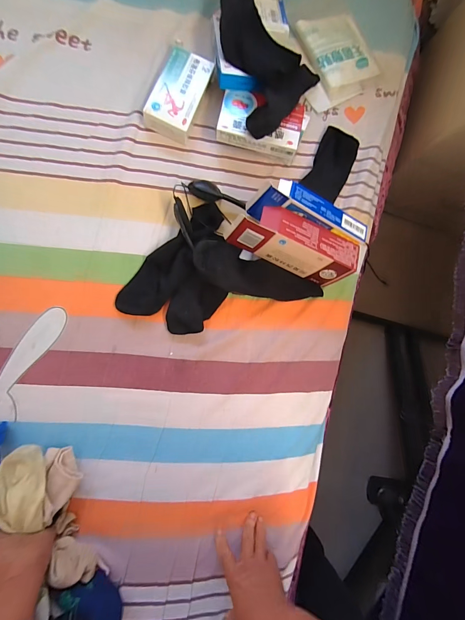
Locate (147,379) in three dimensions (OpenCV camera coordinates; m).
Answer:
(-0.129, 0.105, 0.443)

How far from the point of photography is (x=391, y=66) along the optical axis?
55.2cm

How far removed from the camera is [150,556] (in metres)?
0.419

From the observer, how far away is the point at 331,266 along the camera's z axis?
0.421m

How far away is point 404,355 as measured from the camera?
0.843 m

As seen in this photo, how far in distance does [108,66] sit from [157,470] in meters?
0.651

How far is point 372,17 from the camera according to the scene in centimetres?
56.9

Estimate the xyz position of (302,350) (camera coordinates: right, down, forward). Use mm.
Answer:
(115, 67, 480)

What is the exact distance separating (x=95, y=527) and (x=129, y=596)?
0.102 metres

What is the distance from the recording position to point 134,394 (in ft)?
1.450

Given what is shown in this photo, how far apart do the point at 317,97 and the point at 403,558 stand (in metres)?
0.839

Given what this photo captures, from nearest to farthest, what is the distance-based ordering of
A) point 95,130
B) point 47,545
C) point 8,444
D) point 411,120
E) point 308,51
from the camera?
point 47,545
point 8,444
point 95,130
point 308,51
point 411,120

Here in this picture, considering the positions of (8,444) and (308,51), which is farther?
(308,51)

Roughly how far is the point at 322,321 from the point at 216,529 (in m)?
0.356

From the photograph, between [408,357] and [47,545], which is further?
[408,357]

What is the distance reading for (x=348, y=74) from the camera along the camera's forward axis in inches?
20.62

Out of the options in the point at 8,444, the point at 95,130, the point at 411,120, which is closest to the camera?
the point at 8,444

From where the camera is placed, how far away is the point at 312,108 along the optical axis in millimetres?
521

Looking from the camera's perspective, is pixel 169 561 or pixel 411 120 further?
pixel 411 120

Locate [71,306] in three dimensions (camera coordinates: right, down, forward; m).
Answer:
(-0.241, -0.005, 0.439)

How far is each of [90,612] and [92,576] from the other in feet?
0.144

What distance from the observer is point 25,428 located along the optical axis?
407 millimetres

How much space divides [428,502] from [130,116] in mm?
823
